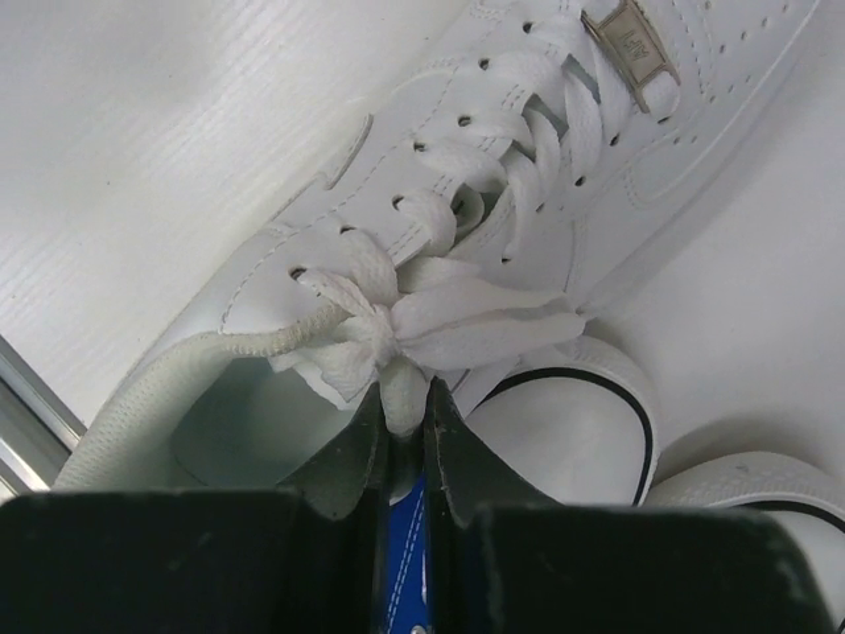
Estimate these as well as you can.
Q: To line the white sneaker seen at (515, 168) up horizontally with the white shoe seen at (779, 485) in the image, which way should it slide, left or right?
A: right
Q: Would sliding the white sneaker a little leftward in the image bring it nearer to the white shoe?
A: no
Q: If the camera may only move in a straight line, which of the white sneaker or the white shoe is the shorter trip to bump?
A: the white sneaker
